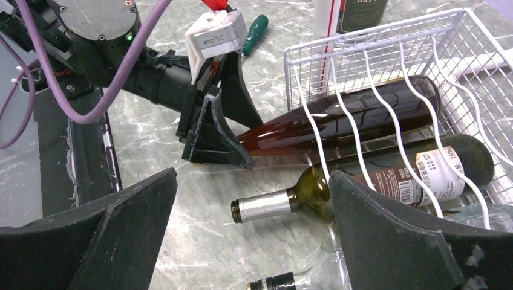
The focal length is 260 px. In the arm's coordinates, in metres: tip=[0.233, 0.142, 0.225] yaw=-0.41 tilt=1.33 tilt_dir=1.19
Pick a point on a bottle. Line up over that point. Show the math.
Bottle: pixel (307, 194)
Going straight down, the gripper lands at: (275, 232)
Gap right in the picture ~ 0.040 m
Gap up in the picture ~ 0.031 m
Picture right, in the arm's axes = (cos(yaw), sin(yaw)) = (cos(-0.41), sin(-0.41)) = (0.917, -0.399)
Picture up, in the arm's axes = (-sin(yaw), cos(yaw)) = (0.399, 0.917)
Move = gap right * picture right + gap up * picture up = 0.040 * (0.917, -0.399) + 0.031 * (0.399, 0.917) = (0.049, 0.012) m
Target = tip + move = (0.233, 0.142) + (0.049, 0.012) = (0.282, 0.154) m
Distance to move = sqrt(0.049**2 + 0.012**2) = 0.050 m
Lined up to begin with (within 0.02 m)? 0.050 >= 0.02, so no
